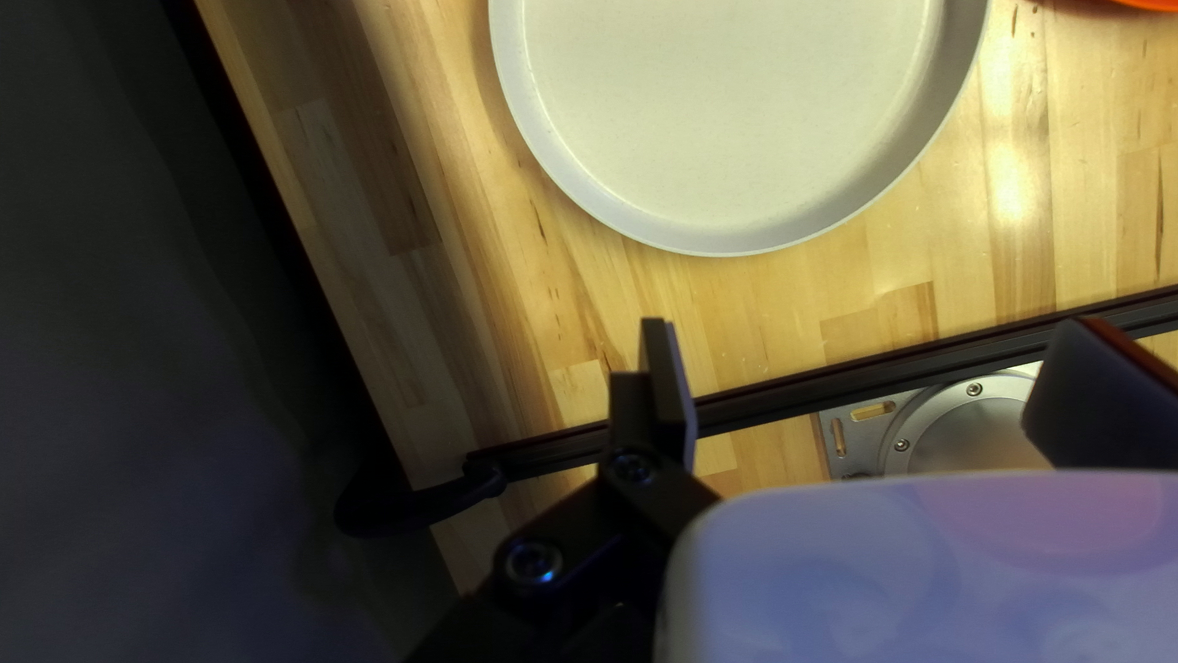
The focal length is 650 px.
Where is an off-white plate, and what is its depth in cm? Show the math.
Location: (726, 118)
Endpoints: (519, 127), (939, 127)
Size in the image = 939 - 519 = 420 px
Physical size ~ 22.3 cm
Depth = focal length * physical size / size in the image = 650 * 22.3 / 420 = 34.5 cm
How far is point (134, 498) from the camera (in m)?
0.356
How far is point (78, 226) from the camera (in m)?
0.369
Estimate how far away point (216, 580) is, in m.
0.388
